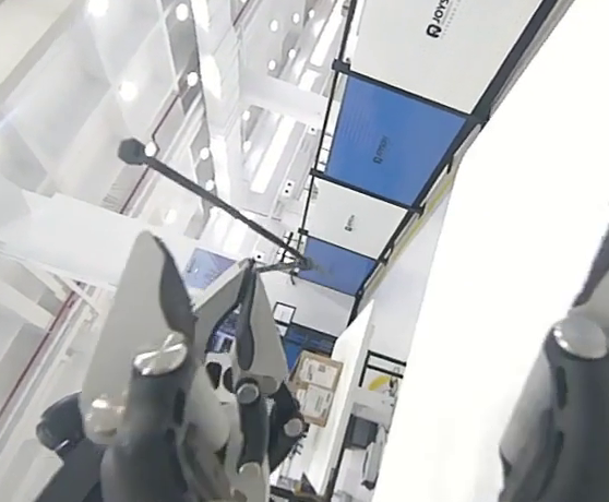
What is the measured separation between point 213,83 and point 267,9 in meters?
1.014

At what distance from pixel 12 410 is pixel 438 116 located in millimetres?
4434

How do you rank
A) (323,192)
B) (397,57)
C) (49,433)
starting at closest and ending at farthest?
1. (49,433)
2. (397,57)
3. (323,192)

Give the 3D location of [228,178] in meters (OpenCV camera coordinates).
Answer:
(-0.773, -0.830, 5.634)

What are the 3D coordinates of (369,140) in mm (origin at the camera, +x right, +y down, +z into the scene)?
(423, -688, 2943)

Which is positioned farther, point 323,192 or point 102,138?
point 102,138

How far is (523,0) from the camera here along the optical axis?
72.49 inches

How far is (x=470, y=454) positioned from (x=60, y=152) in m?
4.592

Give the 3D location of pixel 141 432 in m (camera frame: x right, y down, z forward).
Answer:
(-0.023, 0.027, 0.081)

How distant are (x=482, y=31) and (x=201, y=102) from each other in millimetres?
4069

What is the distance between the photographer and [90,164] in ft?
15.445

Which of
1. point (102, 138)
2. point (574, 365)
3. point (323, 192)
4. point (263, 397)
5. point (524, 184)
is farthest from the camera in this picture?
point (102, 138)

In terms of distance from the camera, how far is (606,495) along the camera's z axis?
60 millimetres

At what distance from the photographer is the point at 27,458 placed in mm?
5290

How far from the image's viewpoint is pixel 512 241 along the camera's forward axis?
38.8 centimetres

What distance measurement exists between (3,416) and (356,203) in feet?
11.985

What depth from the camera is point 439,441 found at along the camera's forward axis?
0.420 m

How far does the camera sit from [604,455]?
0.206 ft

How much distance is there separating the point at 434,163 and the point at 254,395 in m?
2.886

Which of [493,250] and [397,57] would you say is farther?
[397,57]

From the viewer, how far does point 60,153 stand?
4.362m

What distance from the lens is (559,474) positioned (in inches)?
2.48

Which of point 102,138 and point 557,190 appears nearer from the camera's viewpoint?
point 557,190
